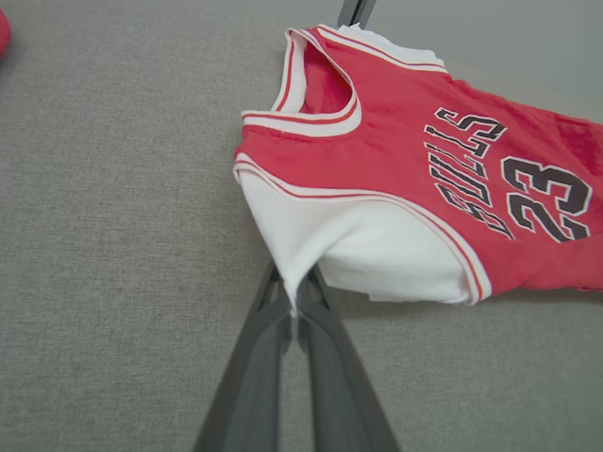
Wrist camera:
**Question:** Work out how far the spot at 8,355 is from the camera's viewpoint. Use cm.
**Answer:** 13.4

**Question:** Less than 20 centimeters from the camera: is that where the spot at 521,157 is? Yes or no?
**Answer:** No

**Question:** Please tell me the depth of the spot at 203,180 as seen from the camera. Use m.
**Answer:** 0.205

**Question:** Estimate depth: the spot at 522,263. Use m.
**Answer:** 0.211

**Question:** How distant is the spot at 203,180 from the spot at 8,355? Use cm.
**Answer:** 13.5

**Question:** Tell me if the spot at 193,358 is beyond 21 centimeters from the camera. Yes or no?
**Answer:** No

